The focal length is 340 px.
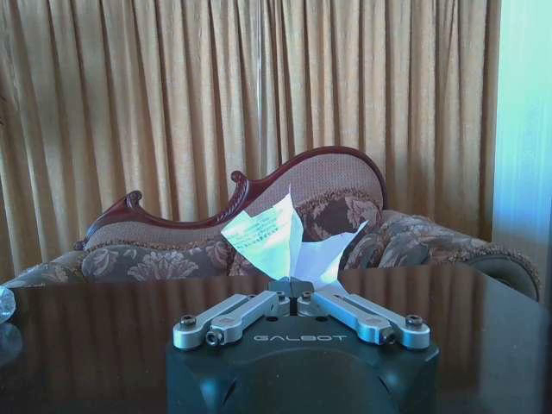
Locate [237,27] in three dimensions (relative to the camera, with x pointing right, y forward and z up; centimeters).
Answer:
(-22.7, 219.7, 119.3)

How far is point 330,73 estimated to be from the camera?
2.30 m

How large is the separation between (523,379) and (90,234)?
6.253 feet

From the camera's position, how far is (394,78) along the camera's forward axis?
7.625ft

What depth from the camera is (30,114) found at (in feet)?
7.28

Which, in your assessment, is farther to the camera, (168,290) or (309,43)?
(309,43)

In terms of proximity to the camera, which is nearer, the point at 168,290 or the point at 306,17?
the point at 168,290

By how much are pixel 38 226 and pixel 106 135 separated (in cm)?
78.9

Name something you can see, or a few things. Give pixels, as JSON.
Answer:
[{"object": "paper", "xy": [273, 237]}]

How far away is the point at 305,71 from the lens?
2.30m

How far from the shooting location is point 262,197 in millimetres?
1829

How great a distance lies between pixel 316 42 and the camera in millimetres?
2274

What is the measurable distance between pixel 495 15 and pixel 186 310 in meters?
2.81

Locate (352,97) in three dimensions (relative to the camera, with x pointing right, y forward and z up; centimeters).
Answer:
(55.4, 233.3, 77.2)

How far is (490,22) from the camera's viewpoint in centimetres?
227.2

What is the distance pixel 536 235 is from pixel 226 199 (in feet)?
5.94

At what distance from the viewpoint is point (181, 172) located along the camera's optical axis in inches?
91.09

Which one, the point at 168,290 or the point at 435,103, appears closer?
the point at 168,290
